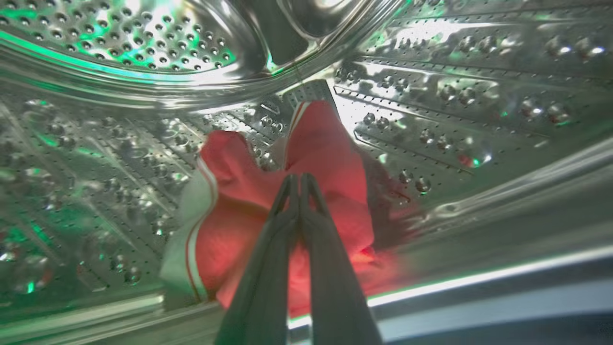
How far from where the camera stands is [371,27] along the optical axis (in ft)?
0.968

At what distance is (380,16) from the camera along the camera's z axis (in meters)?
0.286

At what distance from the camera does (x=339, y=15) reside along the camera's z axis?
0.295m

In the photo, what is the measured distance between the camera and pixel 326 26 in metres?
0.304

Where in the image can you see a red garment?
(330, 144)

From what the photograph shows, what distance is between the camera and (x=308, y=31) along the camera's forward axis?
12.08 inches
